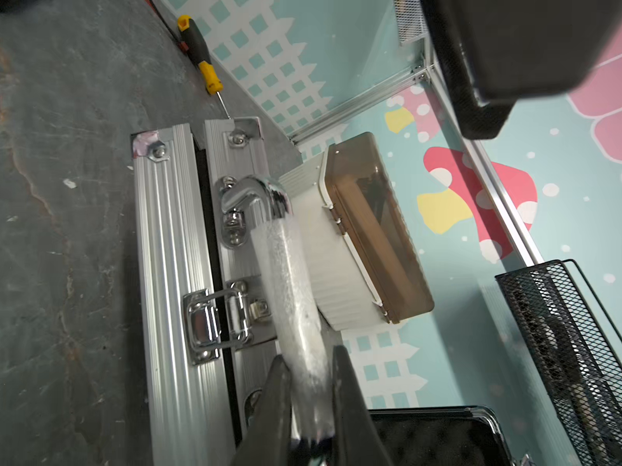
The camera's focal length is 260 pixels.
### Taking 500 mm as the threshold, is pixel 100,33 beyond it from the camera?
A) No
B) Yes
A) No

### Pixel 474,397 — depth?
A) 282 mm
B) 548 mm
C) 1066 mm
B) 548 mm

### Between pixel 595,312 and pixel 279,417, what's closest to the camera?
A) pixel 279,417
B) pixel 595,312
A) pixel 279,417

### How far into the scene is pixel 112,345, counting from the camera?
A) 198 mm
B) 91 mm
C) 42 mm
A) 198 mm

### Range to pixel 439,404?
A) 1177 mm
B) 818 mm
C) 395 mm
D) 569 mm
D) 569 mm

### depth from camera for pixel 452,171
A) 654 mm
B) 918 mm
A) 654 mm

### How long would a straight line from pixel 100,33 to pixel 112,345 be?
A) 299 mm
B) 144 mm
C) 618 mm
A) 299 mm

